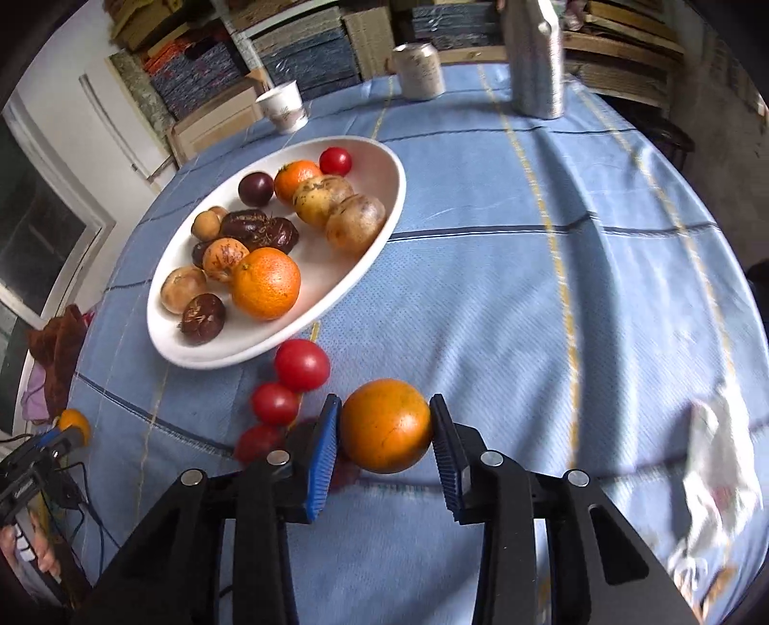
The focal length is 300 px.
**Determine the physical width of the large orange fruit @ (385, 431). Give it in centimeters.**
3.3 cm.

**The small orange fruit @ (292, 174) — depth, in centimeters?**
21.9 cm.

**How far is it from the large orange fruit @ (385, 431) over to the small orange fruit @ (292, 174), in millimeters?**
221 mm.

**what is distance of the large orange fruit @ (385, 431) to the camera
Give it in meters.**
0.095 m.

